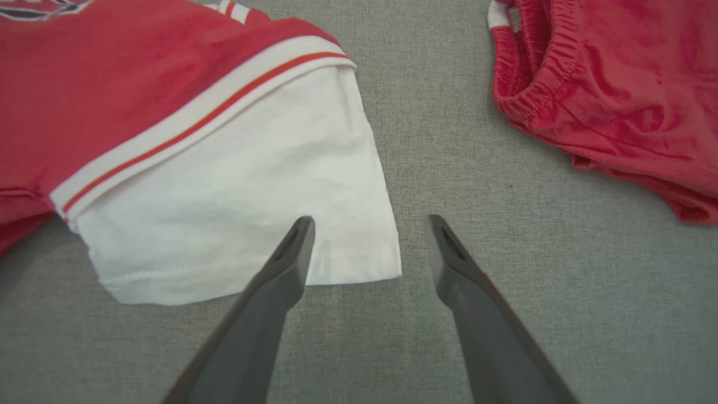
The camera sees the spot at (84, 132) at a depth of 11.3 cm.
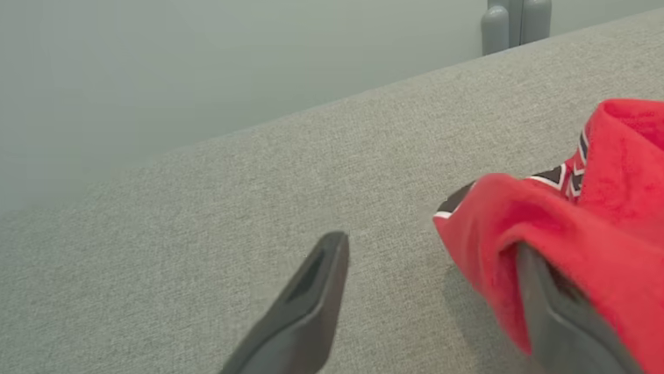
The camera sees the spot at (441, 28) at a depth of 60.1 cm.
